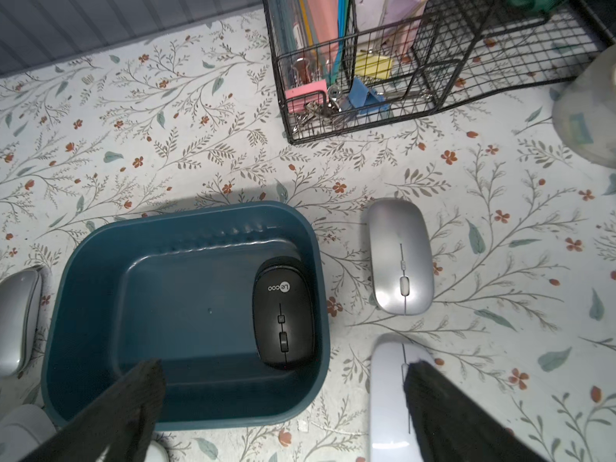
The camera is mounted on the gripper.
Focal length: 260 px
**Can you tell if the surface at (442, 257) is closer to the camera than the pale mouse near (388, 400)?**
Nope

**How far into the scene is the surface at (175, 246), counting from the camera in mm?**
Close to 283 millimeters.

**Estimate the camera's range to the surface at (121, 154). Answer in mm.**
Around 345 millimeters.

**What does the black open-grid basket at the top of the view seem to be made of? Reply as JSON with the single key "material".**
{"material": "metal"}

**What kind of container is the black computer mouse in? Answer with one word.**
Tray

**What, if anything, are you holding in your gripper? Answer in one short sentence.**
I don't appear to be holding anything.

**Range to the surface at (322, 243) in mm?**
Depth: 290 millimeters.

